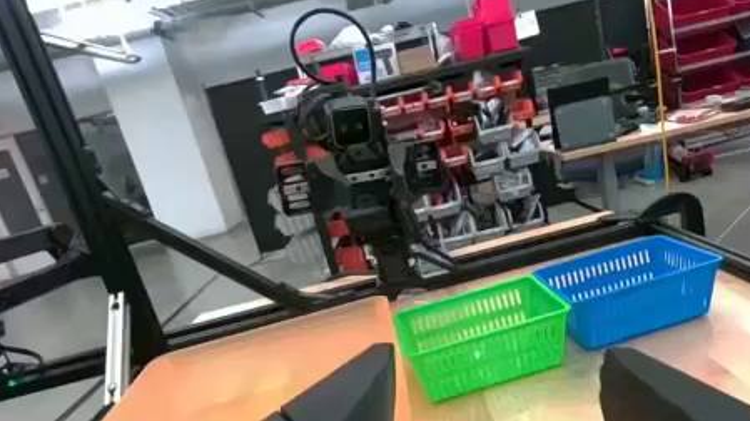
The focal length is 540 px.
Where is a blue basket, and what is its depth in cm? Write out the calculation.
Location: (625, 296)
Edges: (572, 307), (721, 262)
Span in the image = √((721 − 572)² + (307 − 262)²) = 156 px
Actual span ≈ 14.1 cm
Distance from the camera = focal length × actual span / span in the image = 540 × 14.1 / 156 = 48.8 cm
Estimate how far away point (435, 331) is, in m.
0.553
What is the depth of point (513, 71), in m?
2.221
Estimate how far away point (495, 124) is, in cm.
220.4
